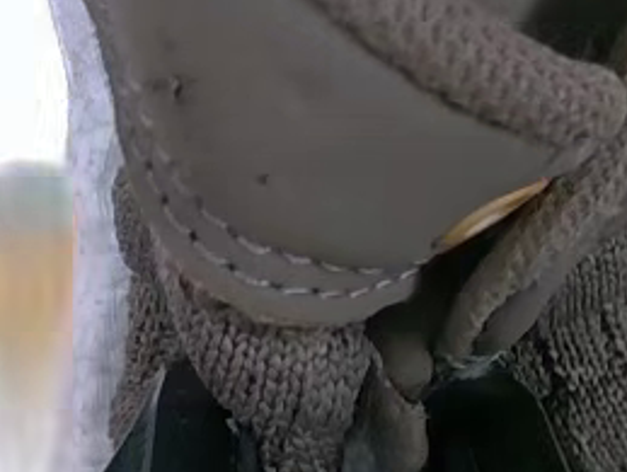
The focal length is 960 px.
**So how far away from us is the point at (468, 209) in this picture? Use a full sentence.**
The point at (468, 209) has a depth from the camera of 6.1 centimetres.

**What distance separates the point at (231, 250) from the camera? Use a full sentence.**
Seen from the camera, the point at (231, 250) lies at a depth of 6.3 centimetres.

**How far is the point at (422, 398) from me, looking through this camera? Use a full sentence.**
The estimated depth of the point at (422, 398) from the camera is 7.5 centimetres.

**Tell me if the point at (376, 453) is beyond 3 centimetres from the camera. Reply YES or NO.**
YES.

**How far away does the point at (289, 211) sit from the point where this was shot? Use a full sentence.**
The estimated depth of the point at (289, 211) from the camera is 6.1 centimetres.

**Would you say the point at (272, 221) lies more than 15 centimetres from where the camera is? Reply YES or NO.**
NO.

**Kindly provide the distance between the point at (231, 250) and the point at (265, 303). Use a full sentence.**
Taking depth into account, the point at (231, 250) and the point at (265, 303) are 0.4 centimetres apart.

